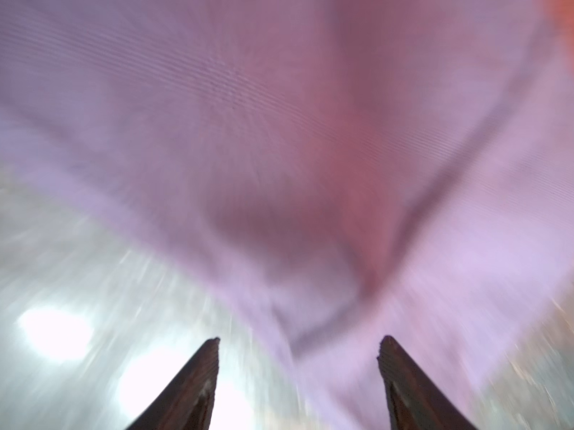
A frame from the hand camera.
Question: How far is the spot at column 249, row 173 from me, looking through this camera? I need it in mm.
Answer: The spot at column 249, row 173 sits about 131 mm away.

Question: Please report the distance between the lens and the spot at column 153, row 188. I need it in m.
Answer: 0.12 m, roughly.

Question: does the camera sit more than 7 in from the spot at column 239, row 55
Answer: Nope

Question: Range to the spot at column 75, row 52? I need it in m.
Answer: The depth is 0.10 m.

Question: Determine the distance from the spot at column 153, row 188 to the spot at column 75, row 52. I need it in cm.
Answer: They're about 6 cm apart.

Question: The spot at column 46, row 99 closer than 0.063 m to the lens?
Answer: Nope

